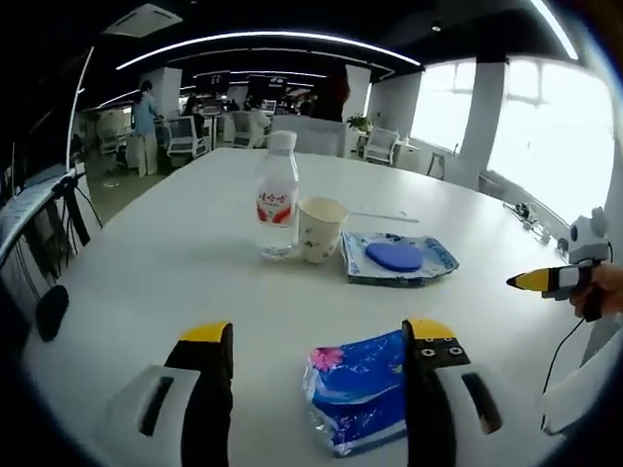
Give me the range from the camera to the blue packet at pixel (359, 392). Use a full sentence.

In camera coordinates, the blue packet at pixel (359, 392) has a depth of 0.127 metres.

camera to the bottle at pixel (277, 195) distance pls
Use a full sentence.

The camera depth at the bottle at pixel (277, 195) is 0.247 metres.

depth from camera for the white table at pixel (143, 274)
Use a full sentence.

From the lens, the white table at pixel (143, 274) is about 0.226 metres away.

how far away is the cup at pixel (320, 229) from the camera in this shot
Use a full sentence.

The range from the camera to the cup at pixel (320, 229) is 0.267 metres.

How far do you reckon the blue packet at pixel (359, 392) is from the bottle at pixel (277, 195)? Use a full sentence.

The vector from the blue packet at pixel (359, 392) to the bottle at pixel (277, 195) has a length of 0.223 metres.

Depth-wise, the spot at pixel (331, 141) or the spot at pixel (263, 134): which comes first? Use a full sentence.

Comparing how far the spot at pixel (331, 141) and the spot at pixel (263, 134) are from the camera, the nearer is the spot at pixel (331, 141).

Which has the larger distance to the camera, the spot at pixel (456, 183) or the spot at pixel (483, 172)? Use a full sentence.

Between the spot at pixel (483, 172) and the spot at pixel (456, 183), the one that lies farther from the camera is the spot at pixel (483, 172).

Give the depth of the spot at pixel (239, 328) relative to the camera. Use a full sentence.

From where the picture was taken, the spot at pixel (239, 328) is about 0.200 metres away.

